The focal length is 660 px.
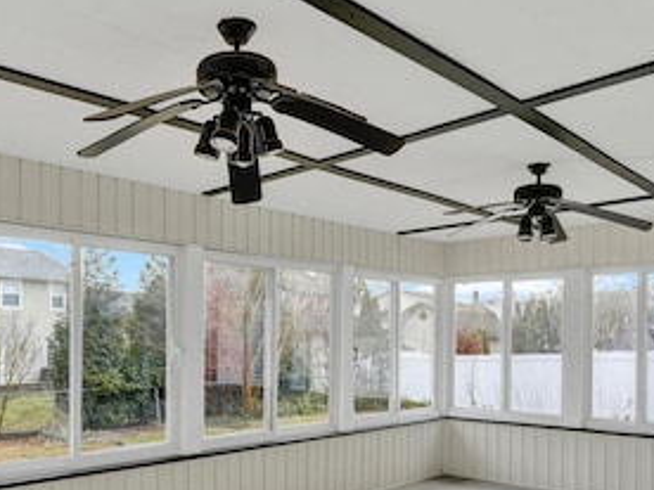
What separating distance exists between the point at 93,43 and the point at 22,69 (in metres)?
0.44

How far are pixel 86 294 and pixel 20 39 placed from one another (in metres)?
2.10

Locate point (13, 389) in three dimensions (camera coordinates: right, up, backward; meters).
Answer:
(-1.93, -0.88, -3.77)

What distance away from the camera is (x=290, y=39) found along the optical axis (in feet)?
8.61

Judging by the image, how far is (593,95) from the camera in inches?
130

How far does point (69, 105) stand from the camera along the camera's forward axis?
3153mm

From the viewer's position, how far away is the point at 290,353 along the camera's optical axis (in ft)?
18.7

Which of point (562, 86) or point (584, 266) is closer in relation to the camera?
point (562, 86)

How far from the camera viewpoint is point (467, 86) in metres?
3.10

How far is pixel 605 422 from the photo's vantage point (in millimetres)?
6401

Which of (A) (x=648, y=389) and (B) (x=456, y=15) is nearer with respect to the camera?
(B) (x=456, y=15)

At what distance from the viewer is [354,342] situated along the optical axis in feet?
20.7

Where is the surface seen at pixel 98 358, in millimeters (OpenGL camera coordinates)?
(-1560, -775, -4258)

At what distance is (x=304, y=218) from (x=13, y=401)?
2.95m

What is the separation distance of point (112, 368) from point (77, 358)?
29 cm

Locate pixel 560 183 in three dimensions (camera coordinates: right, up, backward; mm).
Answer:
(1620, 394, -5015)

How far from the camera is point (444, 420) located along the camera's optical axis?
23.8 feet

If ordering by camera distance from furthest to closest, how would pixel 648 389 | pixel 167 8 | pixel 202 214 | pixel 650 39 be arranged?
pixel 648 389, pixel 202 214, pixel 650 39, pixel 167 8

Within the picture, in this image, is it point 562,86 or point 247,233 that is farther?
point 247,233

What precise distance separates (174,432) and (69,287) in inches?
51.9

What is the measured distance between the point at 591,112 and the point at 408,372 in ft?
13.3

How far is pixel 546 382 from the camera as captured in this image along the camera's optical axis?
268 inches

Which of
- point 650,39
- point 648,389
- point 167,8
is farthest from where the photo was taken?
point 648,389
